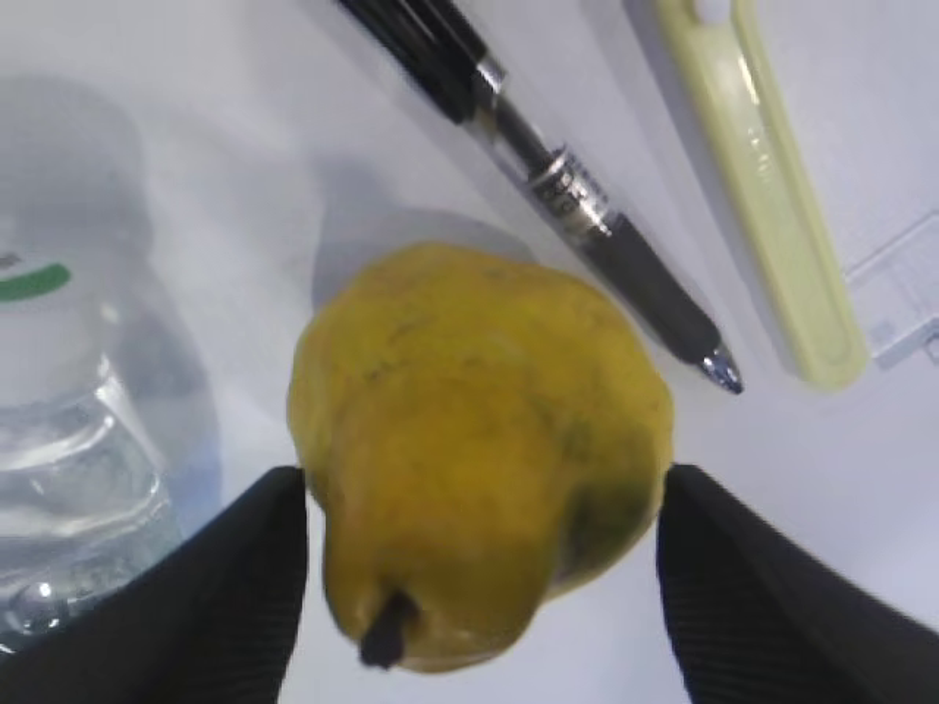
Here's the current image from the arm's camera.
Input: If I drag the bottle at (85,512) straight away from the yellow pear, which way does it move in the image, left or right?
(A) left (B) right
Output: (A)
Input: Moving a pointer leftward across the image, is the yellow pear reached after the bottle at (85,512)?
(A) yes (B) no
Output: (B)
